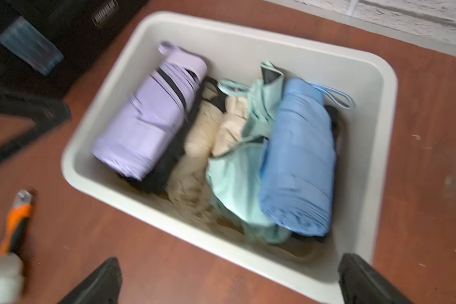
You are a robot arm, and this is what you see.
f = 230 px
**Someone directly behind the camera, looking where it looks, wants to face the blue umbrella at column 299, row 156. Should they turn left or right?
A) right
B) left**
A) right

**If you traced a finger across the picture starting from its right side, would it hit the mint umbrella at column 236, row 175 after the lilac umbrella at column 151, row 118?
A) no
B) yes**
A) no

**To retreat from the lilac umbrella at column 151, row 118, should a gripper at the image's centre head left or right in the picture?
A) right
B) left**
A) right

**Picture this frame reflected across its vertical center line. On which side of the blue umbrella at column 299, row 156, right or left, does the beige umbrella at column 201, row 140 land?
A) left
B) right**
B) right

